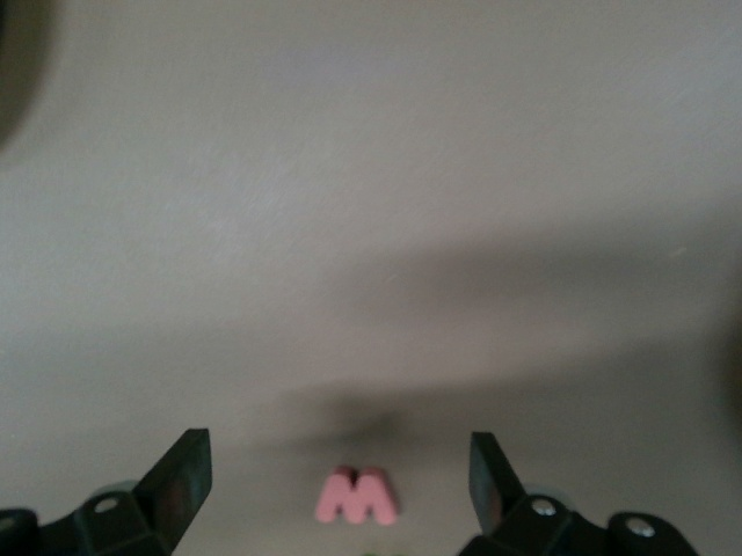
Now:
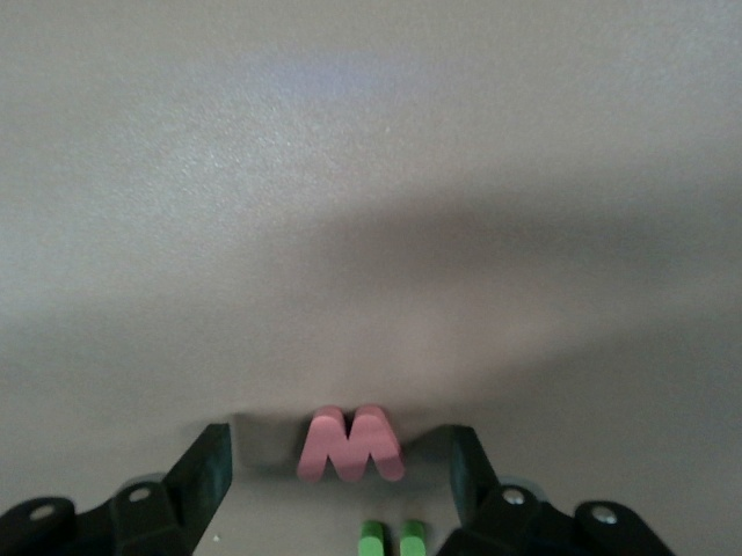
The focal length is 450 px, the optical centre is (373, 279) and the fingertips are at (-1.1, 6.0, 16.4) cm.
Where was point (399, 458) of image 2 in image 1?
[393, 508]
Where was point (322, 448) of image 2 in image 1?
[334, 498]
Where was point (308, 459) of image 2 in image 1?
[323, 506]
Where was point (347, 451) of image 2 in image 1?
[353, 500]
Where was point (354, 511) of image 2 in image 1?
[354, 547]
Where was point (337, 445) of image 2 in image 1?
[345, 495]
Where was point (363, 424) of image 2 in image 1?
[366, 481]
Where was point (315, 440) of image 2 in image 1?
[329, 493]
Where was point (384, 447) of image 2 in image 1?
[382, 499]
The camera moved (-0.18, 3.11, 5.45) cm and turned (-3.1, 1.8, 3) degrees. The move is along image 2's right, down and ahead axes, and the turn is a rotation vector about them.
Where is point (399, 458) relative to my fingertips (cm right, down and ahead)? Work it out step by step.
In image 1: (393, 508)
Lens distortion: small, but there's too little parallax to triangulate reliably
Estimated depth ~ 14.6 cm
Right of the camera = (x - centre x) * depth / focal length = (399 - 373) * 14.6 / 450 = 0.8 cm
Down from the camera = (y - centre y) * depth / focal length = (458 - 279) * 14.6 / 450 = 5.8 cm
Offset = (right, down, depth) - fingertips = (0.8, 5.8, 14.6) - (-1.1, 6.0, 16.4) = (1.9, -0.2, -1.8) cm
Between the fingers? yes
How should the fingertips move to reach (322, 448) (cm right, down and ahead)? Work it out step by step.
In image 1: (334, 498)
Lens distortion: small
With the camera's turn undone = (334, 498) rotated by (3.1, -1.8, -3) degrees = (332, 471)
Shift in y = 471 - 448 = 23 px
Pixels from centre = 471 - 279 = 192 px
Depth = (focal length * move down - pixels from centre * move ahead) / shift = (450 * 3.11 - 192 * 5.45) / 23 = (1399.5 - 1046.4) / 23 = 353.1 / 23 = 15.4 cm
Right of the camera = (x - centre x) * depth / focal length = (322 - 373) * 15.4 / 450 = -1.7 cm
Down from the camera = (y - centre y) * depth / focal length = (448 - 279) * 15.4 / 450 = 5.8 cm
Offset = (right, down, depth) - fingertips = (-1.7, 5.8, 15.4) - (-1.1, 6.0, 16.4) = (-0.6, -0.2, -1.0) cm
Between the fingers? yes
